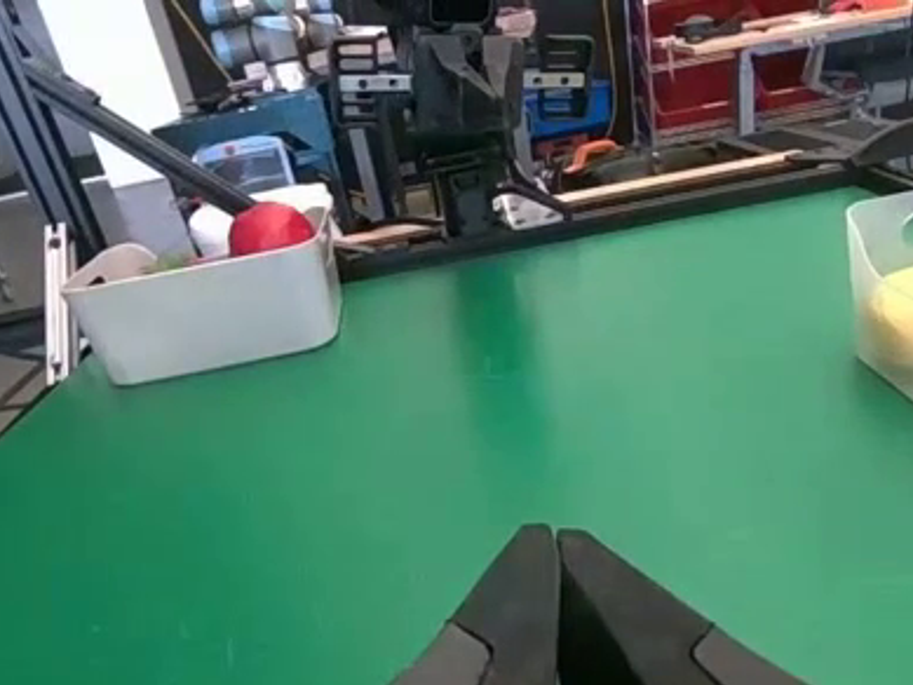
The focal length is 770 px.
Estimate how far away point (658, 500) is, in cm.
34.6
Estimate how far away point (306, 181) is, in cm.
261.3
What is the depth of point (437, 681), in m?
0.06
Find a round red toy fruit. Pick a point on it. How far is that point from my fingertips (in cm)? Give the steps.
Where the fingertips would meet: at (561, 559), depth ≈ 10.9 cm
Round red toy fruit: at (273, 226), depth ≈ 55.2 cm
Forward = object depth − fingertip depth = 55.2 − 10.9 = 44.3 cm
Right of the fingertips ≈ -16.5 cm
Down from the fingertips ≈ -16.5 cm
Distance = √(forward² + right² + down²) = √(44.3² + (-16.5)² + (-16.5)²) = 50.1 cm
